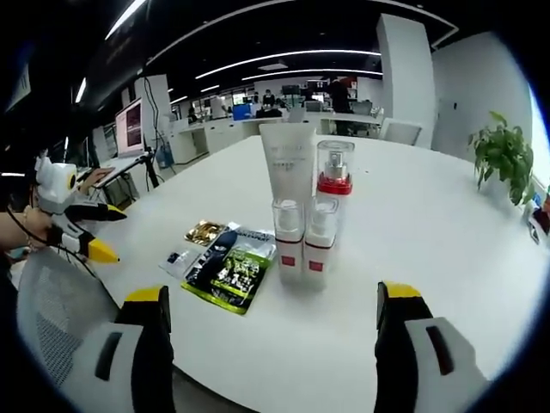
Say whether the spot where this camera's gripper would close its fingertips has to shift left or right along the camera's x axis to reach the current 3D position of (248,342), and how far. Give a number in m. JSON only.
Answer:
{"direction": "left", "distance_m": 0.038}

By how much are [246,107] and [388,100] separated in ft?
7.48

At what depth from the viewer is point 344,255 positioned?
25.5cm

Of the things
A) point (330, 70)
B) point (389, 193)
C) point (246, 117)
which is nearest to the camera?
point (389, 193)

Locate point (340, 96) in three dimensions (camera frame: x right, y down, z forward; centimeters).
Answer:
(154.8, -252.0, 339.8)

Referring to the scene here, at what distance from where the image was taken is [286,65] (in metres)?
4.16

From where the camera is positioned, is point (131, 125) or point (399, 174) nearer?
point (399, 174)

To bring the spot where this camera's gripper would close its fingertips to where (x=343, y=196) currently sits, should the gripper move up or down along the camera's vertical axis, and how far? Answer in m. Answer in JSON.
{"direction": "up", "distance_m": 0.066}

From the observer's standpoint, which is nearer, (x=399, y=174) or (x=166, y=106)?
(x=399, y=174)

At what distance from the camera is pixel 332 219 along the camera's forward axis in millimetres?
156

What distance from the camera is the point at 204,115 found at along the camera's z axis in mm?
4210

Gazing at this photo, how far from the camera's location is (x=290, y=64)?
13.539ft

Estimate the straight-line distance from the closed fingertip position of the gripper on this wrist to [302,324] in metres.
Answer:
0.10

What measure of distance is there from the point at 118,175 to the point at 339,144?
2.324ft

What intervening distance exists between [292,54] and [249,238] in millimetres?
5514

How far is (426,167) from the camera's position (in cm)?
52.9

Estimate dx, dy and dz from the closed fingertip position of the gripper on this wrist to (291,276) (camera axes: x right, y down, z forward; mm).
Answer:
(12, 30, 83)

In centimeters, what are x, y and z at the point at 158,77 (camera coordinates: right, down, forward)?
(-278.6, -314.3, 291.1)

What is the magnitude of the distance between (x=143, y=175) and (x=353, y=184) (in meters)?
2.19

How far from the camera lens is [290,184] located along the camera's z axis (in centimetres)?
20.0

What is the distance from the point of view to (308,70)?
4185 millimetres

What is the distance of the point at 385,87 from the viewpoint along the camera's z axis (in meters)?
1.99

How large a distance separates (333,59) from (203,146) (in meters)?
4.41

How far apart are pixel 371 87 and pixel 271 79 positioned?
3017 millimetres

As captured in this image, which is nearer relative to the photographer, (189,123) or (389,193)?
(389,193)

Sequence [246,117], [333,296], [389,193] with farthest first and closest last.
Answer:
[246,117], [389,193], [333,296]

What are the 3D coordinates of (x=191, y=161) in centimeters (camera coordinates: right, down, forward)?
(-173.1, -96.7, 349.1)
